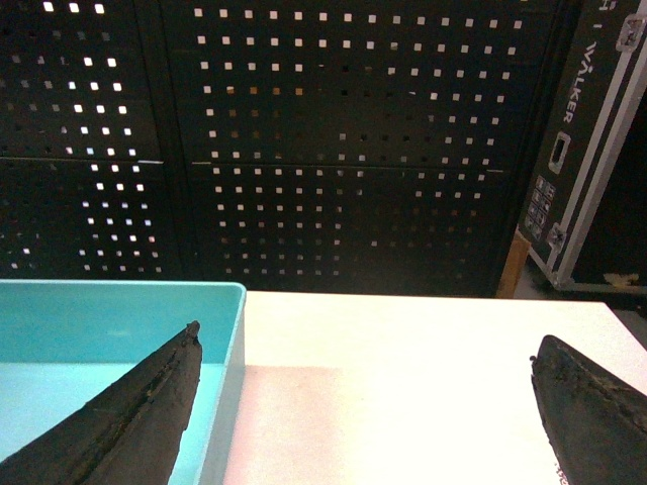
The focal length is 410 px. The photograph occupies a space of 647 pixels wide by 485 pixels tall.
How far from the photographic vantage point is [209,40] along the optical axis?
24.37 inches

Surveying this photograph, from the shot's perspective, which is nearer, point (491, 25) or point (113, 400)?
point (113, 400)

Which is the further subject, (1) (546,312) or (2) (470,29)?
(2) (470,29)

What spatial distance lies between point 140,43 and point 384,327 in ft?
1.849

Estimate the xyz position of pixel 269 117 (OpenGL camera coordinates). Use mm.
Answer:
(-103, 225, -681)

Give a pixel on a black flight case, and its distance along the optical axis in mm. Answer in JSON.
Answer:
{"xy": [591, 153], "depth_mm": 1382}

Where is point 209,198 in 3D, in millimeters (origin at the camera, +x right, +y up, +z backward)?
(-226, 98, -756)

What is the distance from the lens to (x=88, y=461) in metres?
0.062

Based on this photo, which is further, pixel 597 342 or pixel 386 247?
pixel 386 247

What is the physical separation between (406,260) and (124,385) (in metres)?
0.778

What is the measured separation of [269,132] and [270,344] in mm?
392

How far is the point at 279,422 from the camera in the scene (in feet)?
1.223

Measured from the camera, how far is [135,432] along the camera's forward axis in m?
0.072

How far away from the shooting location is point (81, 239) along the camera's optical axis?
802 millimetres

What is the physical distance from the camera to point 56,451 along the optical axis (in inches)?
2.47

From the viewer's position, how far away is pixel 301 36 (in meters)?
0.617

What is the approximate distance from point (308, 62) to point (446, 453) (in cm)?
57.0

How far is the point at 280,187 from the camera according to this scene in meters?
0.747
